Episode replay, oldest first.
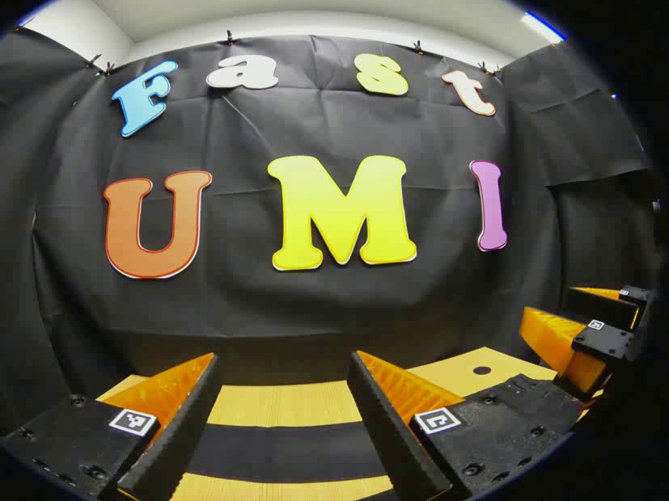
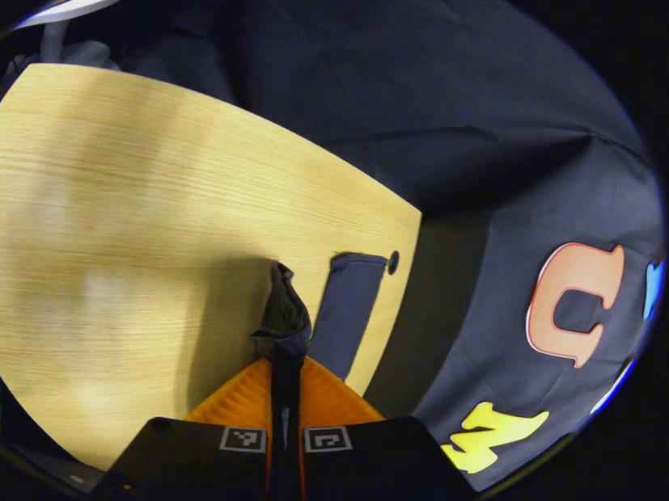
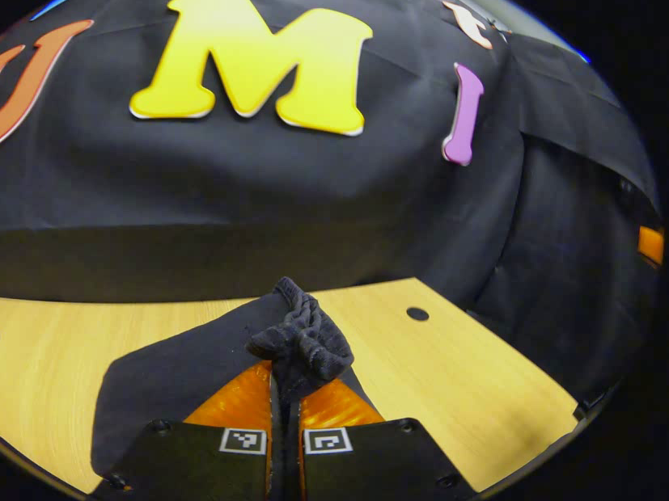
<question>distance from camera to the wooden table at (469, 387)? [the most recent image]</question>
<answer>35.4 cm</answer>
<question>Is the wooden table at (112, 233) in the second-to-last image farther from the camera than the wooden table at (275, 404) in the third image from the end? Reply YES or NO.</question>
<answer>NO</answer>
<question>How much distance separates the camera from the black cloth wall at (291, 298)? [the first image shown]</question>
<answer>51.6 cm</answer>
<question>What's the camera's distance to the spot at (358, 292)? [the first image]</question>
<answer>55.9 cm</answer>
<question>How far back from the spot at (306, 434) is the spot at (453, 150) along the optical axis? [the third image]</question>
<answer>48.3 cm</answer>
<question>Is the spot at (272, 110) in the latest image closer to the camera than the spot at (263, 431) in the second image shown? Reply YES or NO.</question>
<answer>NO</answer>
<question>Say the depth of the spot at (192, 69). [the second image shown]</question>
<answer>47.6 cm</answer>
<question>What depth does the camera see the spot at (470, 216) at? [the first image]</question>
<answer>63.7 cm</answer>
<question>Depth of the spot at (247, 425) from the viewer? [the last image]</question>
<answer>6.9 cm</answer>
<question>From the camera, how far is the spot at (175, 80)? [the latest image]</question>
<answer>23.2 cm</answer>
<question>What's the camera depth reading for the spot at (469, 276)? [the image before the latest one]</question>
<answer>51.7 cm</answer>
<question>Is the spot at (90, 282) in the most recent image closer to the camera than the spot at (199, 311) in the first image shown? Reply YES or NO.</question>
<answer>YES</answer>
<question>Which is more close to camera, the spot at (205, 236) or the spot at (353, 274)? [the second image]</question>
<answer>the spot at (205, 236)</answer>
